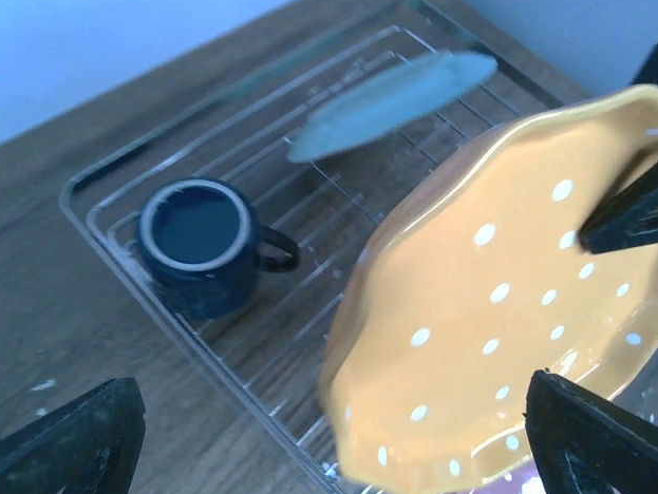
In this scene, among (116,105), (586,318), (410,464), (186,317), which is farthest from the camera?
(116,105)

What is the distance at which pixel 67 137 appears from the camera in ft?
1.406

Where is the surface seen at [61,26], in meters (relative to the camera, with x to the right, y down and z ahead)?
(-0.249, -0.205, 0.385)

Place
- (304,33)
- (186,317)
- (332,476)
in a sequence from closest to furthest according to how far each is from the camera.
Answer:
(332,476) → (186,317) → (304,33)

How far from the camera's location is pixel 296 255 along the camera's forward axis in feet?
1.113

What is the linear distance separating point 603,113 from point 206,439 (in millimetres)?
331

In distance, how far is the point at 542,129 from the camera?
0.131 m

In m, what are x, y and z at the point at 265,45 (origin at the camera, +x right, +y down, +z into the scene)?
(-0.082, -0.259, 0.533)

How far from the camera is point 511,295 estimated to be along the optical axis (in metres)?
0.171

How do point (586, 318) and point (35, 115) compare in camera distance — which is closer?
point (586, 318)

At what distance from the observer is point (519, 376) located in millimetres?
201

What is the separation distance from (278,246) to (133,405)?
227 mm

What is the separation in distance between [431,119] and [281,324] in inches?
12.62

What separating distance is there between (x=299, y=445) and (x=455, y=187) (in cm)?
28.6

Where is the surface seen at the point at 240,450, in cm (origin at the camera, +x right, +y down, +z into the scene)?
(-7.0, 16.1, 32.5)

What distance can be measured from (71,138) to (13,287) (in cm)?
16.6

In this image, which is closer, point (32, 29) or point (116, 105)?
point (32, 29)

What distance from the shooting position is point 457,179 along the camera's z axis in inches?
4.65

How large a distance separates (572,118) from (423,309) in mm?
81

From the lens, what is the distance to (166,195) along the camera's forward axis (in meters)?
0.286

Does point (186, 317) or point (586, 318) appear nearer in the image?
point (586, 318)

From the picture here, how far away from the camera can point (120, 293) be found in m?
0.365

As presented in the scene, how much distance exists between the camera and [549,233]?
0.535ft
